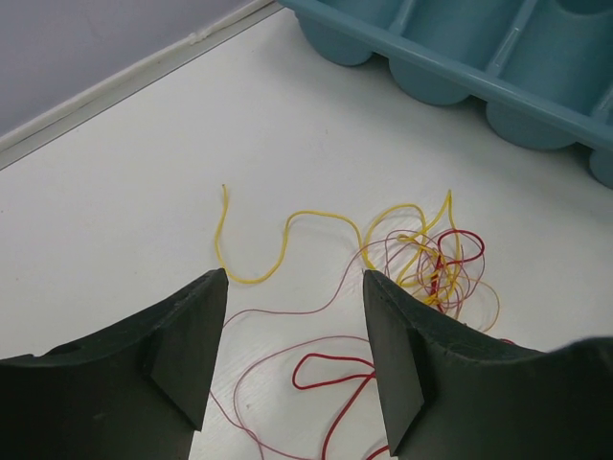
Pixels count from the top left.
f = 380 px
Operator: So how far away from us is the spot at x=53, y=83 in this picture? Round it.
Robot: 43 centimeters.
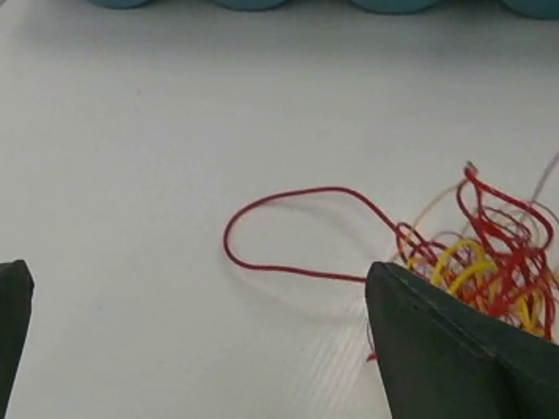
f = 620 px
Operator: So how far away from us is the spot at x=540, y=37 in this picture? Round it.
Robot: 50 centimeters.
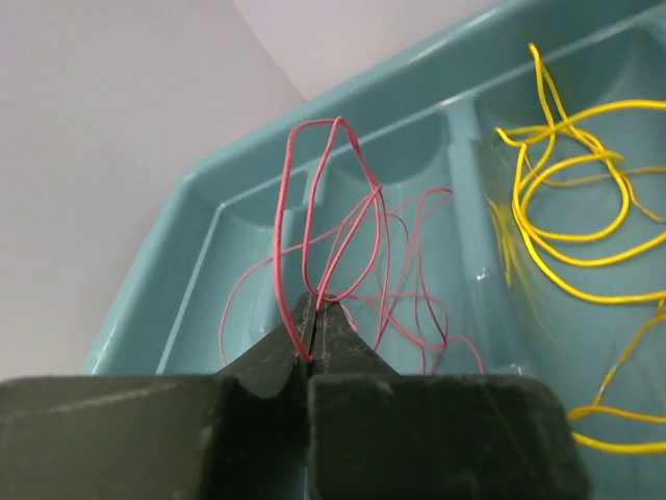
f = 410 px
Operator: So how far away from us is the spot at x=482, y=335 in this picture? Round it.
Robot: 17 centimeters.
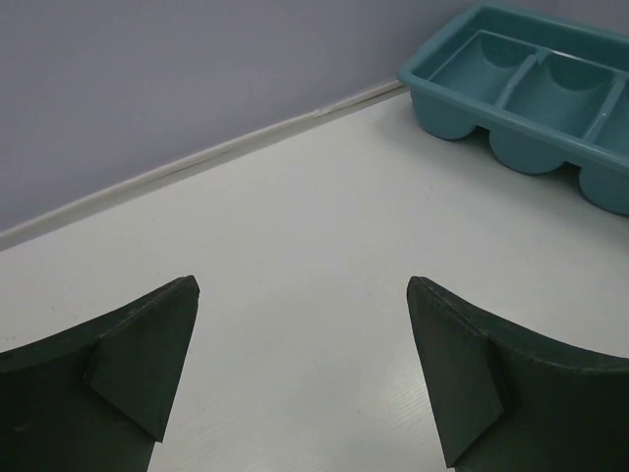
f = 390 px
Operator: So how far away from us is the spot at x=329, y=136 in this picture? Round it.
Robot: 59 centimeters.
